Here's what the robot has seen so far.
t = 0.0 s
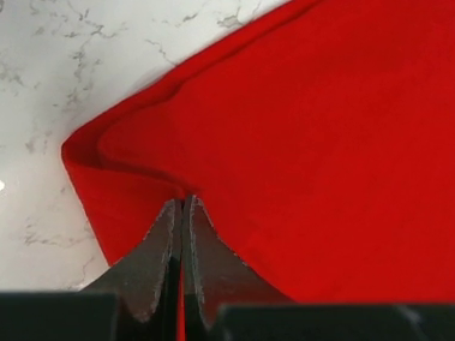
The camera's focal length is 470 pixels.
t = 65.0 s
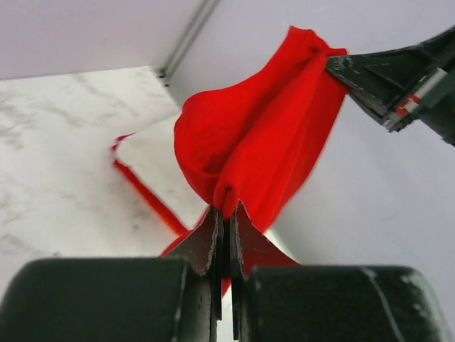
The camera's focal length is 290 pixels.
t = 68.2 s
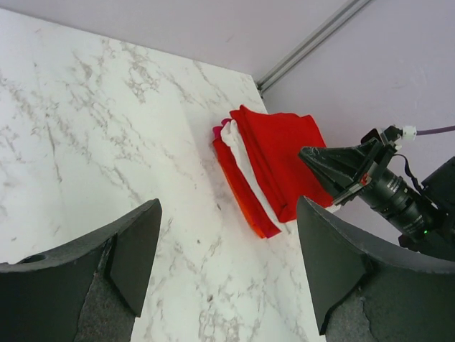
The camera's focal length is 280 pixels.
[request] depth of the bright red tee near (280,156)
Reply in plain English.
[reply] I'd say 487 mm.
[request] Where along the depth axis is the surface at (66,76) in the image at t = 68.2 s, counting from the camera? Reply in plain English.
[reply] 418 mm from the camera.
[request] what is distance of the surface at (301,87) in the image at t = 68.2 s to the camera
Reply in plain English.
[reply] Looks like 754 mm.
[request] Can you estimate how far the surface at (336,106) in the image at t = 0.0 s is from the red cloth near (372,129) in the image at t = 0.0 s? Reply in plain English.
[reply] I'd say 35 mm.
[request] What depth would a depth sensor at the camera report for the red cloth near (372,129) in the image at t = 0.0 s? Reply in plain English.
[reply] 287 mm, roughly.
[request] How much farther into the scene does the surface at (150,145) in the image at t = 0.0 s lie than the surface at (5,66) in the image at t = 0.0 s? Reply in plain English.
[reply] It's 43 mm deeper.
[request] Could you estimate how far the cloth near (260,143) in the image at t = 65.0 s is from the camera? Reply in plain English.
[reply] The cloth near (260,143) in the image at t = 65.0 s sits about 152 mm away.
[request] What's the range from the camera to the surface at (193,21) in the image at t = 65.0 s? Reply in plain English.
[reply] Around 680 mm.
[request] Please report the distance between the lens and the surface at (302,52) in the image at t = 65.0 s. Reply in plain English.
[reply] It's 265 mm away.
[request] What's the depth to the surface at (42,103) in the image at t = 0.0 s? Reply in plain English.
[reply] I'd estimate 172 mm.
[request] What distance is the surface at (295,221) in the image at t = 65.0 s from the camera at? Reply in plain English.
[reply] Looks like 731 mm.
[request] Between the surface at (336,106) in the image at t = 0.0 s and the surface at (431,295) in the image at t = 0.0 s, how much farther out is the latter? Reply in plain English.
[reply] Looks like 137 mm.
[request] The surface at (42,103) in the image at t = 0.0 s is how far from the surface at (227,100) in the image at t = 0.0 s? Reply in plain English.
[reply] About 85 mm.
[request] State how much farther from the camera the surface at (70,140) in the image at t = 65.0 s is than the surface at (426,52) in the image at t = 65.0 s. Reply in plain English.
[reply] Roughly 270 mm.
